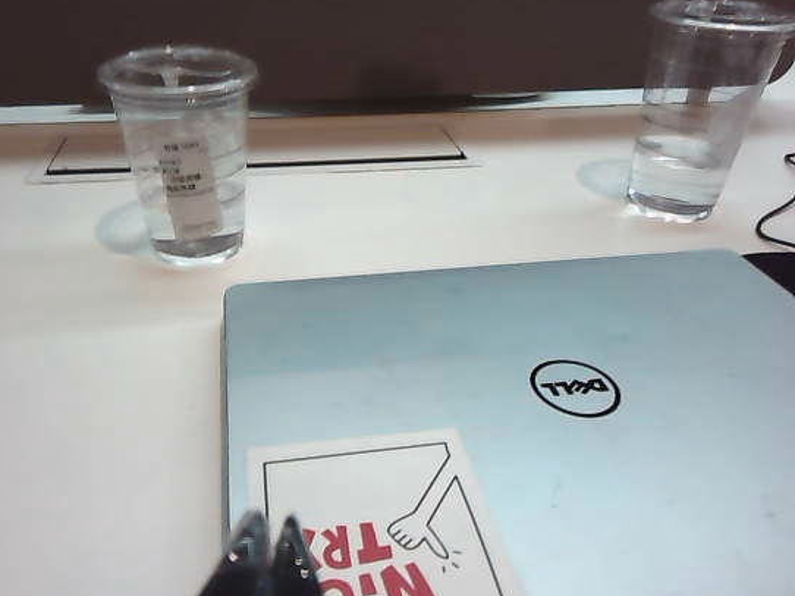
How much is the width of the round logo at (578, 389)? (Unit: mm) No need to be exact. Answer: 40 mm
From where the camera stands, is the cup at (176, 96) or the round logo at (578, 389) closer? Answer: The round logo
